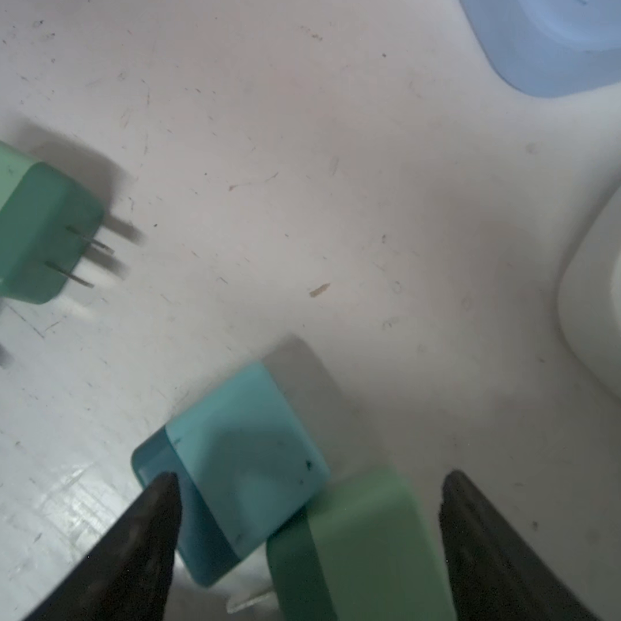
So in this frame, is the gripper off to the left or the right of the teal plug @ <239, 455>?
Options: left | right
right
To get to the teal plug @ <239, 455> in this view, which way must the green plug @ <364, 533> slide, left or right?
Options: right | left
left
